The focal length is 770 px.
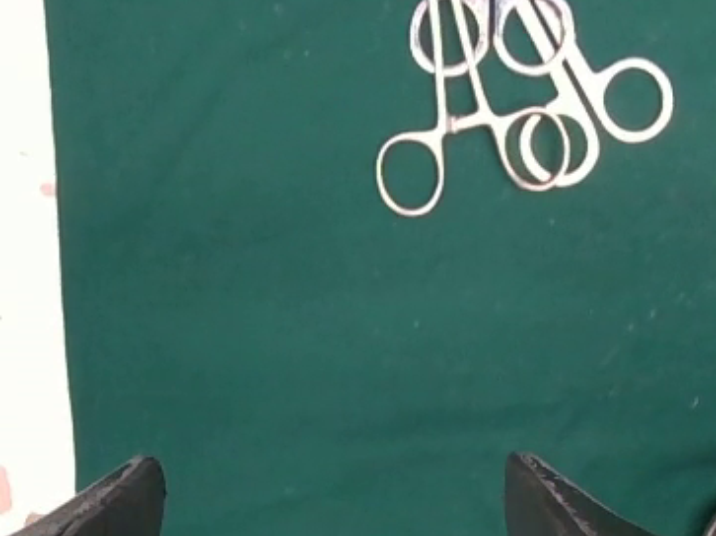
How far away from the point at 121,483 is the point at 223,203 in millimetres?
164

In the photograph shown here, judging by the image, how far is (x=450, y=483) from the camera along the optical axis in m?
0.284

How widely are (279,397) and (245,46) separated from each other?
12.4cm

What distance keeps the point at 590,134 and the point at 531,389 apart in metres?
0.093

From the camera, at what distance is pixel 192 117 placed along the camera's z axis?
274 mm

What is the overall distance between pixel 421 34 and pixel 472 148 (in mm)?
42

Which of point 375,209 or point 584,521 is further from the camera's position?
point 375,209

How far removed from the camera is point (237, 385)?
0.282 metres

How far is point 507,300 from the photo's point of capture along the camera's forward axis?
0.278m

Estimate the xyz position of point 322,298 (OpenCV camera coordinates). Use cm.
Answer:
(-1.3, 1.1, 27.9)

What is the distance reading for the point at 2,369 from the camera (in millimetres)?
283

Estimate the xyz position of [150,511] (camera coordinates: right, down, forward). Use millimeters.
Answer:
(-37, 44, 135)

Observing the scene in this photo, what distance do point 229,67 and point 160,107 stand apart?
2.8 cm

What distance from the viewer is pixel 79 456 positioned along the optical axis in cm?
28.6

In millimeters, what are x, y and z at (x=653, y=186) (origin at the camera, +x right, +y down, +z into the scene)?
(106, -29, 275)

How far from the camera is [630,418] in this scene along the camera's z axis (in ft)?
0.924

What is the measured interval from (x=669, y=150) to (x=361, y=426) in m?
0.149

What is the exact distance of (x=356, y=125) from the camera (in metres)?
0.274

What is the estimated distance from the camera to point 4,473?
0.287 meters
